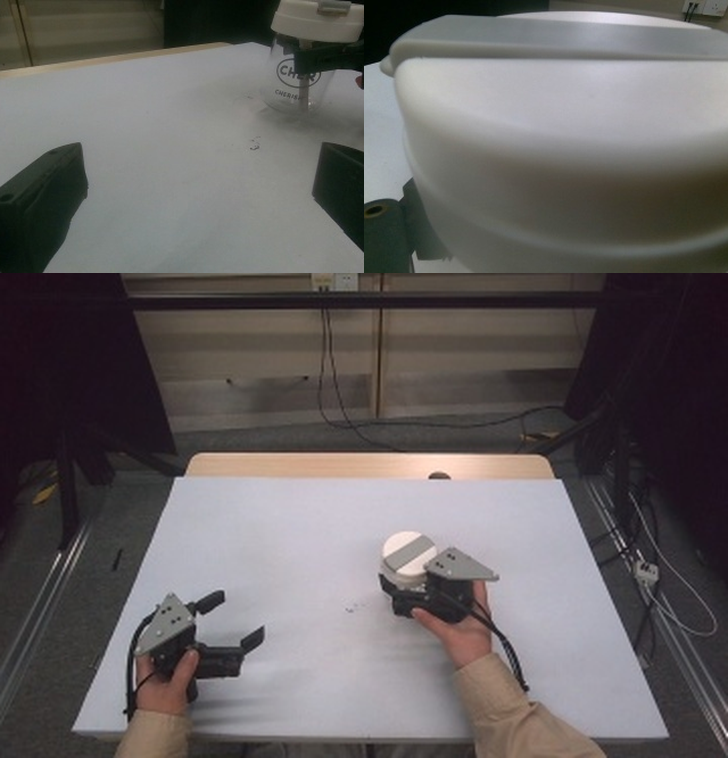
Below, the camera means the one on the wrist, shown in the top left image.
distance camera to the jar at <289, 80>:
28.6 cm
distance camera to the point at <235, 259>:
15.9 cm
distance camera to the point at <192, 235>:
17.0 cm
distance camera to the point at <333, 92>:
42.3 cm
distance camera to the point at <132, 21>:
167.7 cm
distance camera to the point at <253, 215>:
19.0 cm
